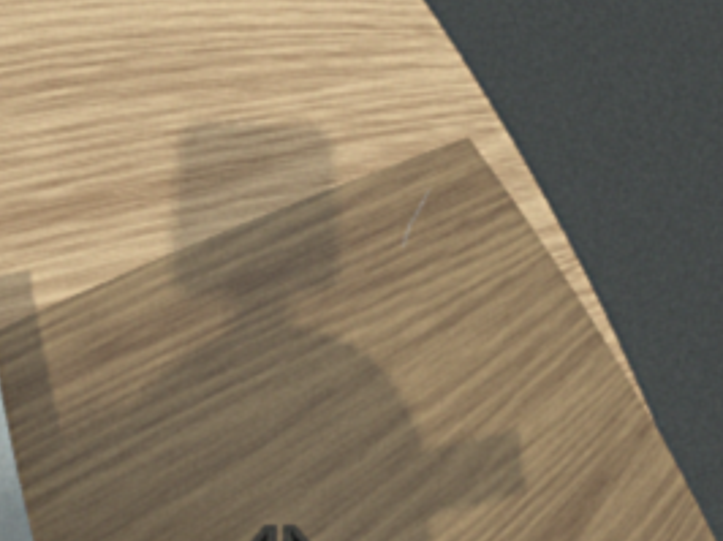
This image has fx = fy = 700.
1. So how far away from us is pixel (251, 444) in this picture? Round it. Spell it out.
sixteen centimetres
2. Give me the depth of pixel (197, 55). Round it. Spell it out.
twenty-one centimetres
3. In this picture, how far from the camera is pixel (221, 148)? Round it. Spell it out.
twenty centimetres
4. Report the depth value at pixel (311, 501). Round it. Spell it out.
sixteen centimetres
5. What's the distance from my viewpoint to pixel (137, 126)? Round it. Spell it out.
nineteen centimetres
